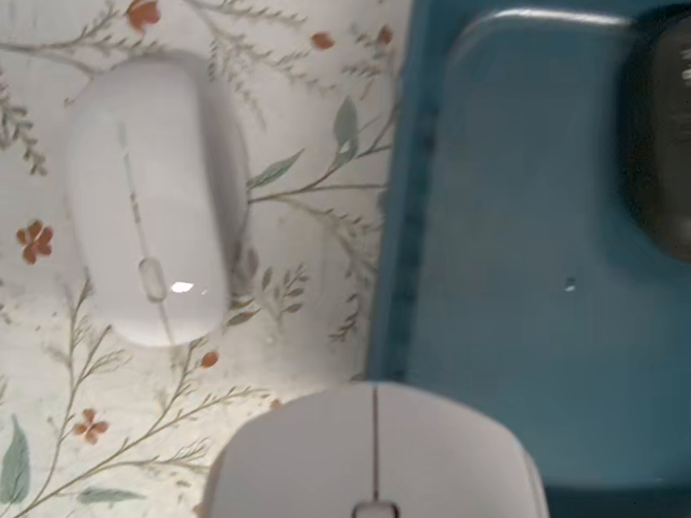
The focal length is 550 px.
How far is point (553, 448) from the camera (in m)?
0.230
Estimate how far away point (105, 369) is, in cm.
23.7
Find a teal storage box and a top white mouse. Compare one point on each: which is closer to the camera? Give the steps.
Teal storage box: at (690, 390), depth ≈ 23.0 cm
Top white mouse: at (133, 155), depth ≈ 20.9 cm
Depths: 20.9 < 23.0
Answer: top white mouse
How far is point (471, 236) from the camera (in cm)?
23.4
